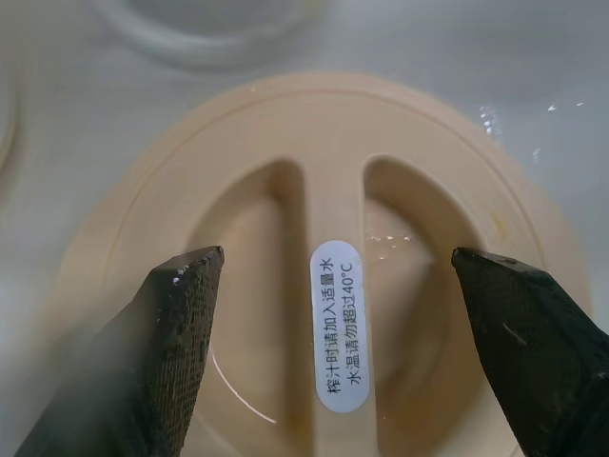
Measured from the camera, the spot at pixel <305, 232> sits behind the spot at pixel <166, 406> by 3.4 cm.
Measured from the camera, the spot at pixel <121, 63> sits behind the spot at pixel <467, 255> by 3.1 cm.
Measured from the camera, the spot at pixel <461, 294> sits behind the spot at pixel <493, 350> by 2.3 cm.
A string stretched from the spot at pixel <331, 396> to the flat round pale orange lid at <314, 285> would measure 2.6 cm.
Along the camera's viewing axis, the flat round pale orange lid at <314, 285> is 9.2 cm out.
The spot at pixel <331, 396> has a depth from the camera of 8.7 cm.
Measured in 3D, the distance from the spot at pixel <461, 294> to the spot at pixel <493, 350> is 2.4 cm.
